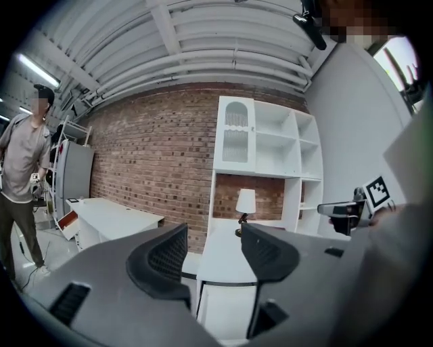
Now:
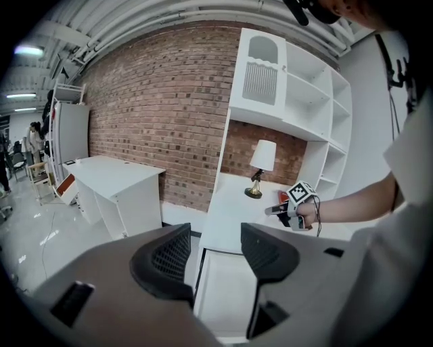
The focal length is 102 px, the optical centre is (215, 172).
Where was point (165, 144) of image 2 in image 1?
[164, 194]
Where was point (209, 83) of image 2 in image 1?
[198, 143]
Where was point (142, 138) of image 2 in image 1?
[143, 188]
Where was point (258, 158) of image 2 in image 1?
[241, 205]
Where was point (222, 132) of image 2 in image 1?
[210, 184]
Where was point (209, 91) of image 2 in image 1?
[199, 150]
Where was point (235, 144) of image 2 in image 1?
[223, 192]
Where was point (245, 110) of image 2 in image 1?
[226, 169]
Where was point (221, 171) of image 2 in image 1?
[213, 216]
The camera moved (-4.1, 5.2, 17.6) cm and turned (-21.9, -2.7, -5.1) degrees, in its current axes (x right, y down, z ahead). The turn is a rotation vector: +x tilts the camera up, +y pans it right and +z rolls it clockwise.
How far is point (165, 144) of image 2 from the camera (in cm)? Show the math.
In image 1: (164, 194)
Lens distortion: too large to triangulate
Depth by eye: about 89.4 cm
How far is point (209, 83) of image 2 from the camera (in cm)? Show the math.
In image 1: (198, 143)
Lens distortion: too large to triangulate
Depth by eye: about 71.0 cm
